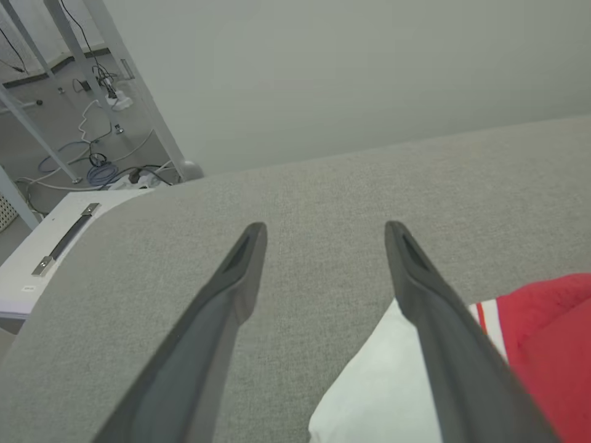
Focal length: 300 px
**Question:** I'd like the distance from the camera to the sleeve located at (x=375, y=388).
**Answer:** 7.2 inches.

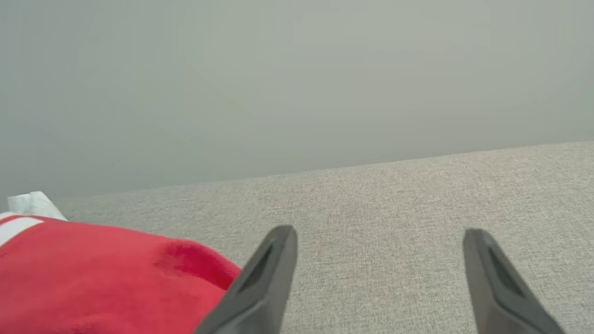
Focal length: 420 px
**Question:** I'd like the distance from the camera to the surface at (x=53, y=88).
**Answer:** 25.1 inches.

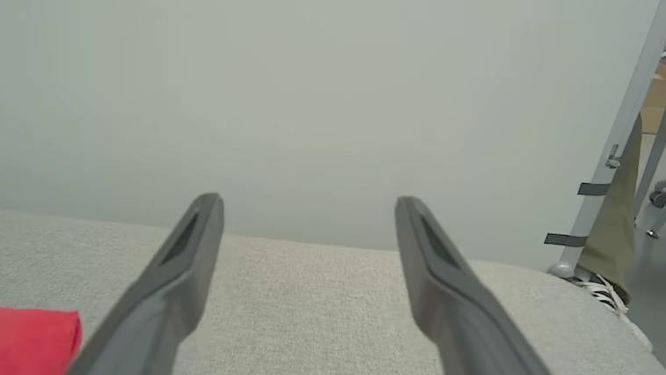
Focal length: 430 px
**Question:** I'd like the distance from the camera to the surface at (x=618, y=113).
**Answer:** 25.2 inches.

